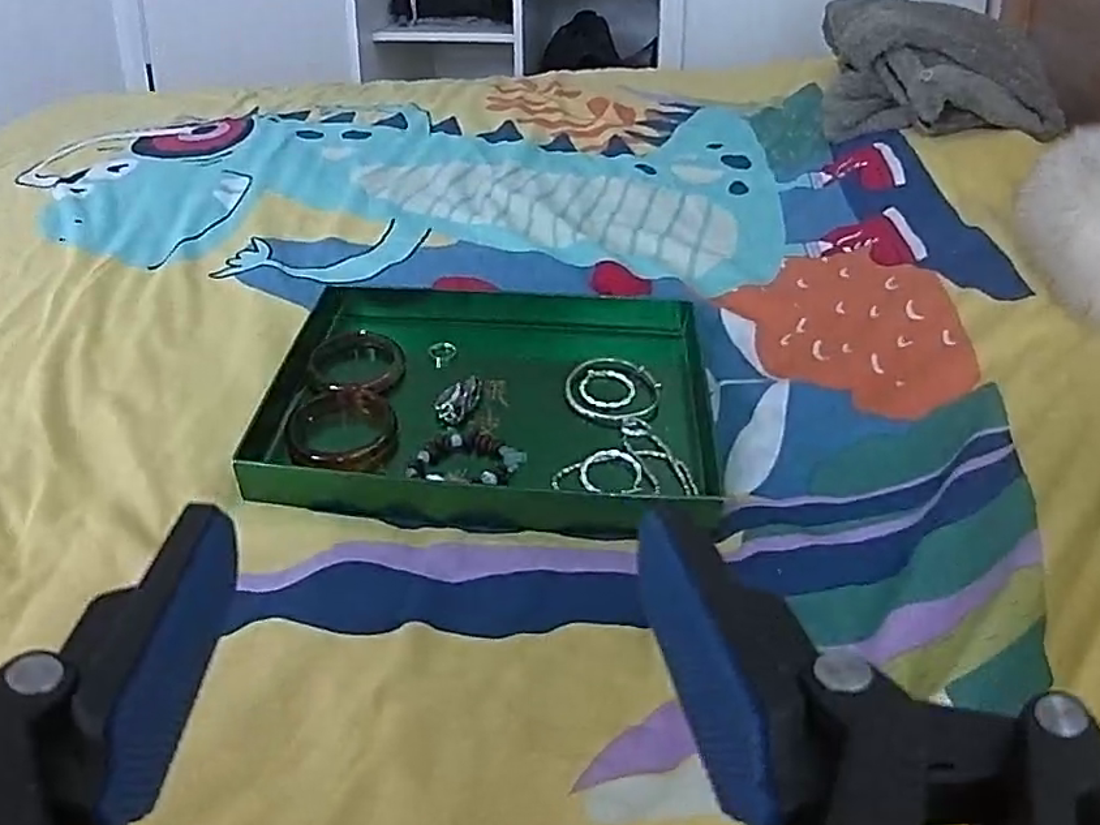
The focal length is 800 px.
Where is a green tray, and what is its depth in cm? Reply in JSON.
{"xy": [463, 484], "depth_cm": 46.0}
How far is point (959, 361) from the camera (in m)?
0.47
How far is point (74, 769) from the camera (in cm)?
6.4
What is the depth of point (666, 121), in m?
1.09
